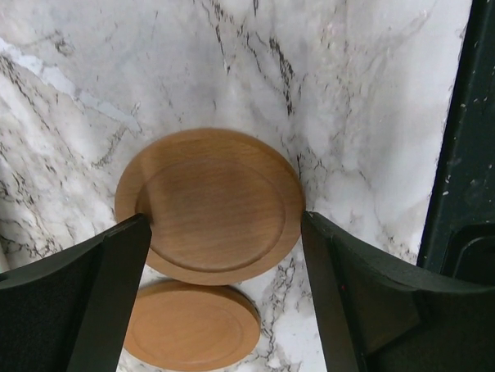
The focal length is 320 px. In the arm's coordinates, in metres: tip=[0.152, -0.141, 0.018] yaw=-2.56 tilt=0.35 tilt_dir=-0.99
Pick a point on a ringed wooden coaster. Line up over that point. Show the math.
Ringed wooden coaster: pixel (219, 196)
Going straight down, the gripper lands at: (224, 218)
Offset right in the picture ≈ -0.002 m
Offset up in the picture ≈ 0.012 m
Picture right, in the arm's axes = (cos(yaw), sin(yaw)) = (cos(-2.56), sin(-2.56)) = (-0.836, -0.549)
Picture up, in the arm's axes = (-sin(yaw), cos(yaw)) = (0.549, -0.836)
Move = offset right × picture right + offset up × picture up = -0.002 × (-0.836, -0.549) + 0.012 × (0.549, -0.836) = (0.008, -0.009) m
New position = tip + move = (0.152, -0.141) + (0.008, -0.009) = (0.160, -0.150) m
Length of the move = √(0.008² + (-0.009)²) = 0.012 m
Lined up before moving (within 0.02 m)? 0.012 < 0.02, so yes
